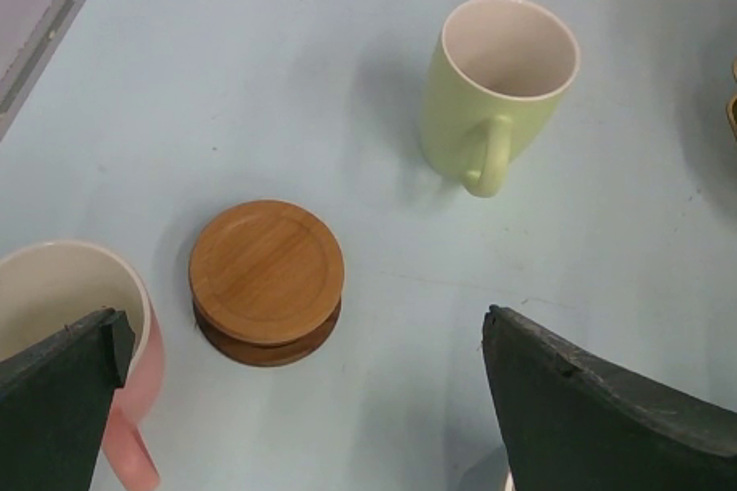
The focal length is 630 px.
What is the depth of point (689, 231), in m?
0.428
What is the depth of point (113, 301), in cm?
30.8
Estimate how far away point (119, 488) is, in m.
0.336
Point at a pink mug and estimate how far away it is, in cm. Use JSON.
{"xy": [47, 284], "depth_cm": 29.7}
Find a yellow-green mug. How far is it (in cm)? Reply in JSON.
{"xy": [504, 61], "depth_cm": 40.0}
